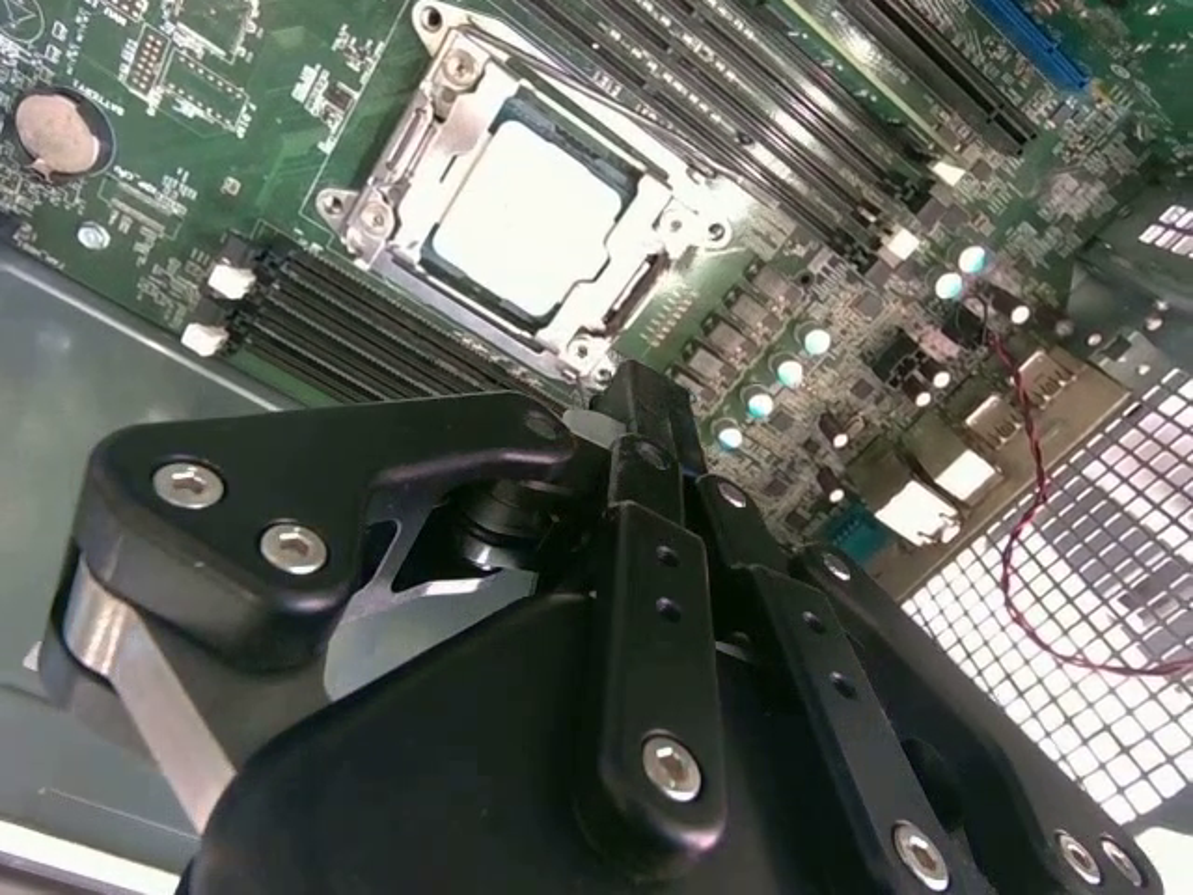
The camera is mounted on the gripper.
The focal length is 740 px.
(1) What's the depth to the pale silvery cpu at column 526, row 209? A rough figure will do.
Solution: 21 centimetres.
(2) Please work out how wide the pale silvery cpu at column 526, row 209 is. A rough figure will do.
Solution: 4 centimetres.
